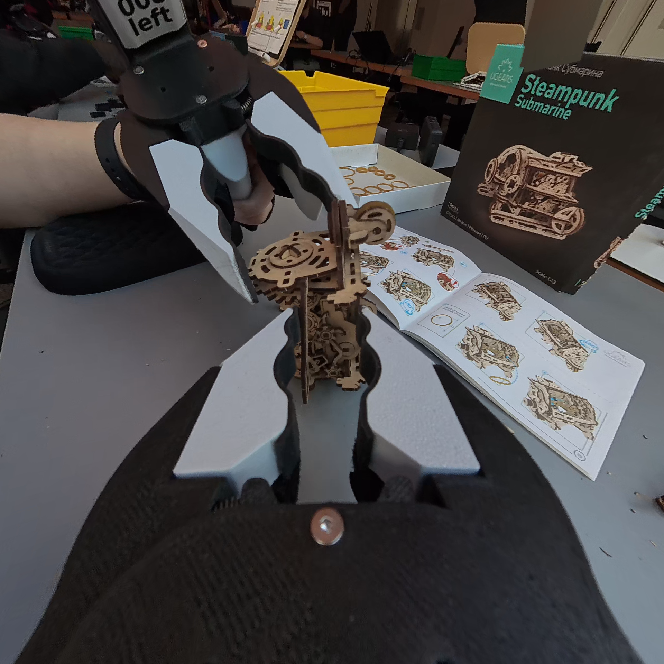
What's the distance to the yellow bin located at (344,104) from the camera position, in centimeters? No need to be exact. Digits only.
46
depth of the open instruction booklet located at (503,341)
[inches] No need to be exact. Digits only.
9
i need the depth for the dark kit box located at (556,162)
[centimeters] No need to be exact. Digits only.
26
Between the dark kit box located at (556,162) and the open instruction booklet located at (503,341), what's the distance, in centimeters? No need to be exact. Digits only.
18
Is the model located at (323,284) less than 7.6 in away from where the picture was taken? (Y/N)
Y
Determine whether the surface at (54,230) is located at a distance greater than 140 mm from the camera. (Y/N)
Y
